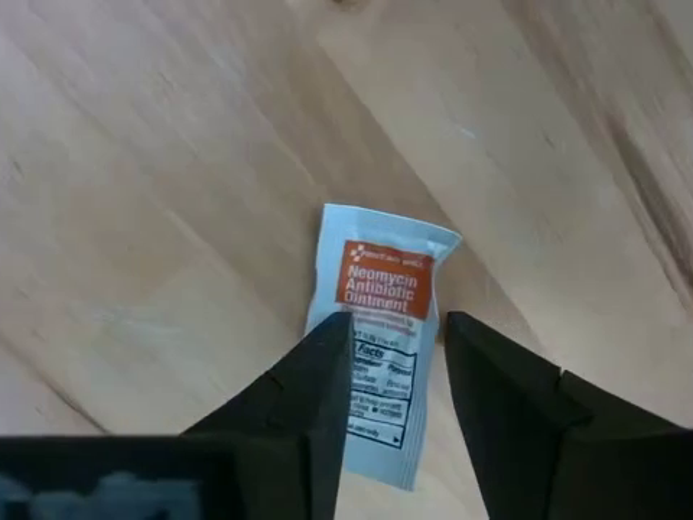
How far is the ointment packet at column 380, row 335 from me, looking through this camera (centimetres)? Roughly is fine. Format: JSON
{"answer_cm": 10}
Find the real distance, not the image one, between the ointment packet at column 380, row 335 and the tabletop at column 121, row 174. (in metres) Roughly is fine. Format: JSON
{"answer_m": 0.06}
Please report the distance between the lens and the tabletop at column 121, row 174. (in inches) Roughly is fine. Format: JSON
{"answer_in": 3}
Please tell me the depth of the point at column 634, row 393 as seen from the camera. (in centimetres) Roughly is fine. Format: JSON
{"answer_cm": 12}
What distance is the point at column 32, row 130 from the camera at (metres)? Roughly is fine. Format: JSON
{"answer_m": 0.08}
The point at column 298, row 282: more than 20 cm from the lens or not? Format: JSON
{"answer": false}
